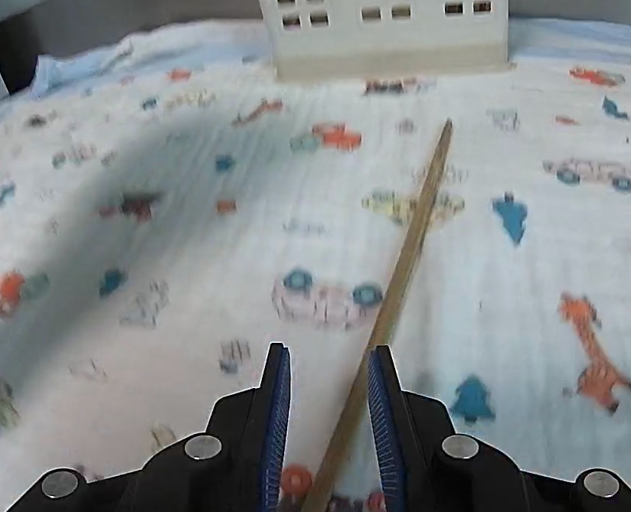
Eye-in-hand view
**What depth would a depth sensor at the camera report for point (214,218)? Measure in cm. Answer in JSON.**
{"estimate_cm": 25.4}

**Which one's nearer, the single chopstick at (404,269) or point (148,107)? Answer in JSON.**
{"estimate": "single chopstick at (404,269)"}

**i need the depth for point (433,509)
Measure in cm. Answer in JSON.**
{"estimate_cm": 6.8}

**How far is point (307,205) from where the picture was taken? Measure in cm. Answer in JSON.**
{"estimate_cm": 24.7}

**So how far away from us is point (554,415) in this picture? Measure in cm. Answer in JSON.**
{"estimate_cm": 14.2}

